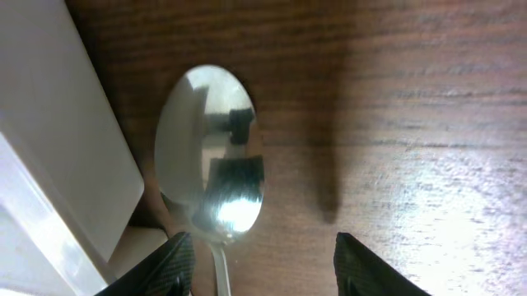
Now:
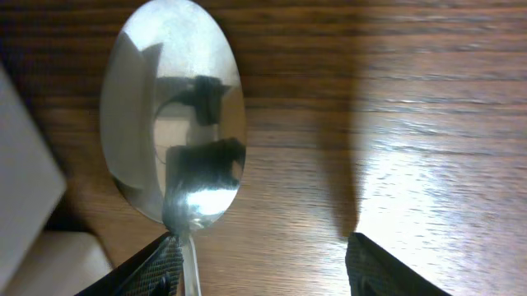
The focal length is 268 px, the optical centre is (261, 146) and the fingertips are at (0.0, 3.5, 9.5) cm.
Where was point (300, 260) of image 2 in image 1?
[301, 252]
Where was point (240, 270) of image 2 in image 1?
[254, 262]
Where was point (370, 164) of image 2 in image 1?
[357, 159]
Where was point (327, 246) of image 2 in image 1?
[323, 238]
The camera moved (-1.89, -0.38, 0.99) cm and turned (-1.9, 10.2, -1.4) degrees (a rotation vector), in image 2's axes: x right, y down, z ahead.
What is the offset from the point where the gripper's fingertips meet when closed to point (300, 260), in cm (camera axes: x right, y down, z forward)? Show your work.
Match in image 1: (301, 252)
Lens distortion: small
Corrected for the turn = (301, 252) rotated by (1.9, -10.2, 1.4) degrees = (250, 241)
Disparity in x = 250 − 300 = -50 px
Pixels from centre = 250 − 261 = -11 px
Depth = (focal length × move right − pixels from centre × move ahead) / disparity = (268 × (-1.89) − (-11) × 0.99) / (-50) = (-506.52 − (-10.89)) / (-50) = -495.63 / (-50) = 9.9 cm
Right of the camera = (x − centre x) × depth / focal length = (300 − 261) × 9.9 / 268 = 1.4 cm
Down from the camera = (y − centre y) × depth / focal length = (260 − 146) × 9.9 / 268 = 4.2 cm
Offset = (right, down, depth) − fingertips = (1.4, 4.2, 9.9) − (0.0, 3.5, 9.5) = (1.4, 0.7, 0.4) cm
Would closing now pinch that exact spot? yes
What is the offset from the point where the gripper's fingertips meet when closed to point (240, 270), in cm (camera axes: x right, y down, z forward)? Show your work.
Match in image 1: (254, 262)
Lens distortion: small
Corrected for the turn = (254, 262) rotated by (1.9, -10.2, 1.4) degrees = (203, 253)
Disparity in x = 203 − 240 = -37 px
Pixels from centre = 203 − 261 = -58 px
Depth = (focal length × move right − pixels from centre × move ahead) / disparity = (268 × (-1.89) − (-58) × 0.99) / (-37) = (-506.52 − (-57.42)) / (-37) = -449.1 / (-37) = 12.1 cm
Right of the camera = (x − centre x) × depth / focal length = (240 − 261) × 12.1 / 268 = -0.9 cm
Down from the camera = (y − centre y) × depth / focal length = (270 − 146) × 12.1 / 268 = 5.6 cm
Offset = (right, down, depth) − fingertips = (-0.9, 5.6, 12.1) − (0.0, 3.5, 9.5) = (-0.9, 2.1, 2.6) cm
Would closing now pinch that exact spot? no
